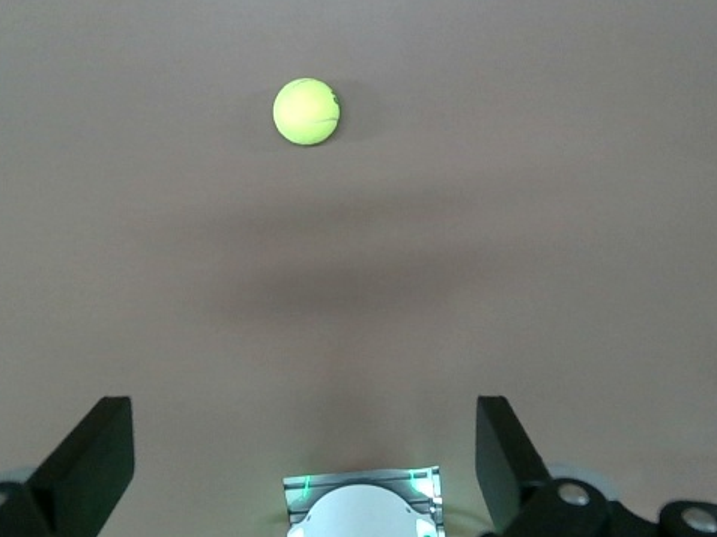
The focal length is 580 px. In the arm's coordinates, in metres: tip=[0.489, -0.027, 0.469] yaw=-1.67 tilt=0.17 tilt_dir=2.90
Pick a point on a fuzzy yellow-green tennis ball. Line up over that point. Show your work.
Fuzzy yellow-green tennis ball: pixel (305, 110)
Spot straight below the gripper: (343, 130)
Error right in the image ≈ -0.035 m
Error up in the image ≈ 0.027 m
Image right, in the arm's axes = (cos(yaw), sin(yaw)) = (cos(-1.67), sin(-1.67)) = (-0.099, -0.995)
Image up, in the arm's axes = (-sin(yaw), cos(yaw)) = (0.995, -0.099)
Move = error right × image right + error up × image up = -0.035 × (-0.099, -0.995) + 0.027 × (0.995, -0.099) = (0.030, 0.032) m
New position = tip + move = (0.489, -0.027) + (0.030, 0.032) = (0.519, 0.005) m
Distance to move = √(0.030² + 0.032²) = 0.044 m
Lined up to begin with (within 0.02 m)? 0.044 ≥ 0.02, so no
